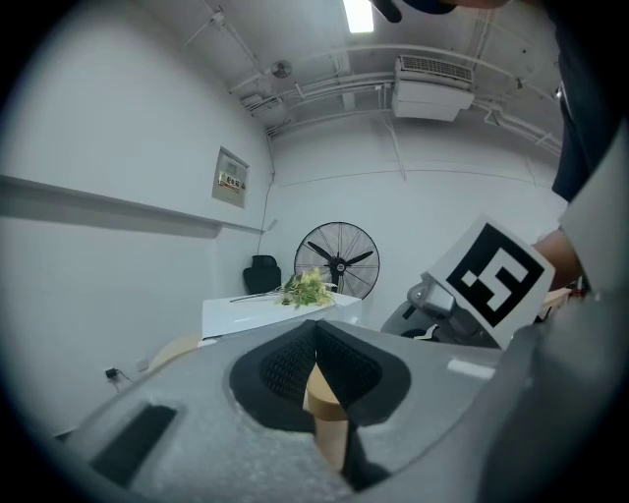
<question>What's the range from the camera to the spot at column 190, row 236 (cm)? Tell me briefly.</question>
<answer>Roughly 105 cm from the viewpoint.</answer>
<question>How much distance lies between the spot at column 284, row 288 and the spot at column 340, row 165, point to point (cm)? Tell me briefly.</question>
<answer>roughly 186 cm</answer>
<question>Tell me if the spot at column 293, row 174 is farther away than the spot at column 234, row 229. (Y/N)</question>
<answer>Y</answer>
